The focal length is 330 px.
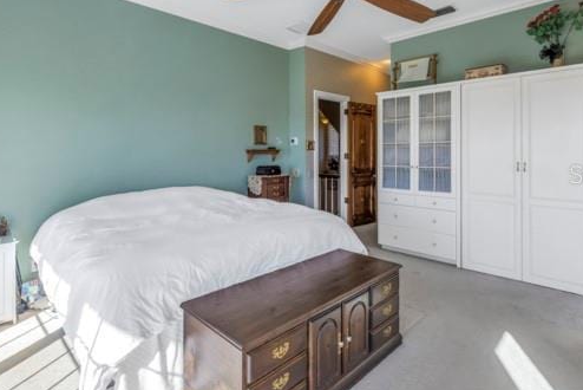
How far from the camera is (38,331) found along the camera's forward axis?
2563mm

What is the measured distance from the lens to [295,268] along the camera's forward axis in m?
2.15

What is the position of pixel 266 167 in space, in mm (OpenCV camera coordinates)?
(-338, -390, 4548)

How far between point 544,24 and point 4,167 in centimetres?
506

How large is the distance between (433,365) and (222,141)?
324 centimetres

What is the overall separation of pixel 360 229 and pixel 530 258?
2697mm

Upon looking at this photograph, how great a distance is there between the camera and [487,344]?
7.46ft

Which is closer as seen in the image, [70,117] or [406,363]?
[406,363]

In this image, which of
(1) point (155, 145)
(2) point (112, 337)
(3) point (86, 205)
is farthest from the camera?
(1) point (155, 145)

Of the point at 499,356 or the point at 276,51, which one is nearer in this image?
the point at 499,356

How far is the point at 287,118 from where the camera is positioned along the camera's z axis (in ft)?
16.3

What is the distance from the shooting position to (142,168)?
3.55 meters

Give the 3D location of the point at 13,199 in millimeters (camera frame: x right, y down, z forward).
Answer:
(-2299, 24, 2868)

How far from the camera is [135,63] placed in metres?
3.41

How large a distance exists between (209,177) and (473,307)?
10.1ft

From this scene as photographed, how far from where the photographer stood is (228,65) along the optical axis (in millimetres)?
4171

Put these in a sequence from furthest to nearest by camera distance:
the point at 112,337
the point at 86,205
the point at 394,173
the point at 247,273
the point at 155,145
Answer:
the point at 394,173
the point at 155,145
the point at 86,205
the point at 247,273
the point at 112,337

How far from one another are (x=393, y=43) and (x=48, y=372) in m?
4.92

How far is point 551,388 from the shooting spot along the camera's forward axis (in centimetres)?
184

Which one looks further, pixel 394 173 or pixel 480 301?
pixel 394 173

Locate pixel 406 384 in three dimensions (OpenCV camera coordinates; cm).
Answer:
(65, 105, 191)

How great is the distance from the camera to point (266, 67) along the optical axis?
181 inches

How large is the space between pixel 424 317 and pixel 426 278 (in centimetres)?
88
